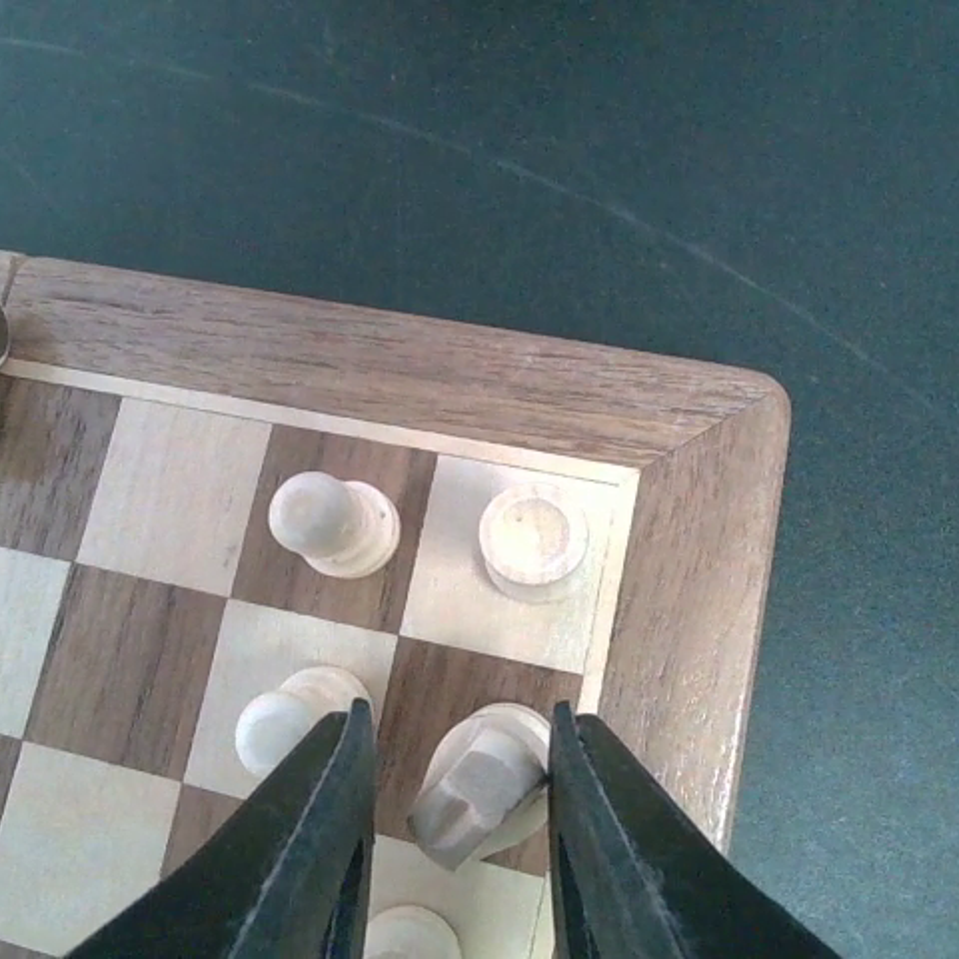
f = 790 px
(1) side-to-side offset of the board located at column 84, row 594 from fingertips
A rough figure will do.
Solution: left 7 cm
